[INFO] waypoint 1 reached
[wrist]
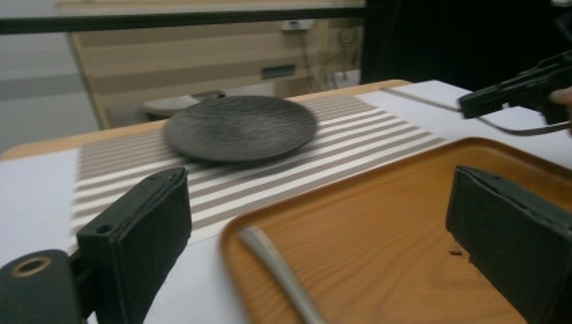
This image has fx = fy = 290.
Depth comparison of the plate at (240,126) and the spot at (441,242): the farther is the plate at (240,126).
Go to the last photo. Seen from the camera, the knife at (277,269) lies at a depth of 8 in.
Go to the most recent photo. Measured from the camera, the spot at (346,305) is 8 in away.
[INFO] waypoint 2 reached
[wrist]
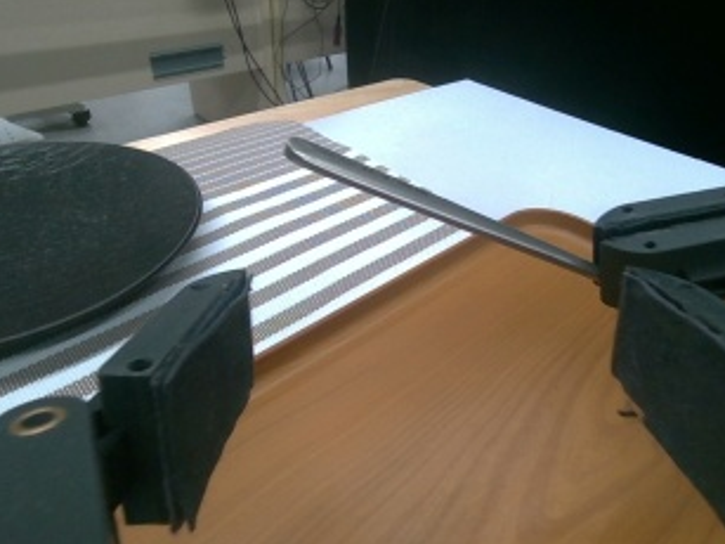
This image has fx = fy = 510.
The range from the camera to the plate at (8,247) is 12 in.
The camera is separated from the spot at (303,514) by 7 in.
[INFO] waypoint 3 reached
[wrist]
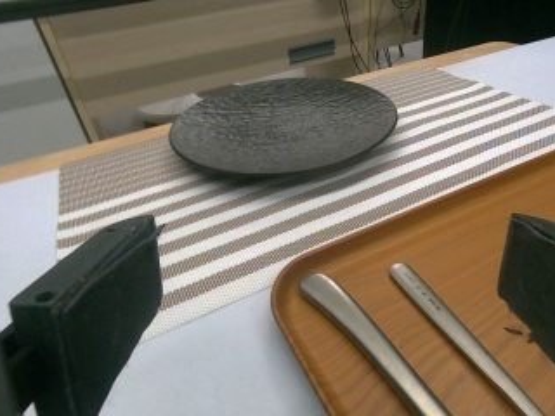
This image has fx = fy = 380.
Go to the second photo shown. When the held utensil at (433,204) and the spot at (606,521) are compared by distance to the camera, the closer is the held utensil at (433,204).
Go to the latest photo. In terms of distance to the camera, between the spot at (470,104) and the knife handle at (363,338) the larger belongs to the spot at (470,104).
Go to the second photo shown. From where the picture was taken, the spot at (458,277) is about 12 in away.
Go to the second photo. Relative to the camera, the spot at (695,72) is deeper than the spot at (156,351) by 34 in.
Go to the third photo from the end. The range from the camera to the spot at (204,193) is 12 in.
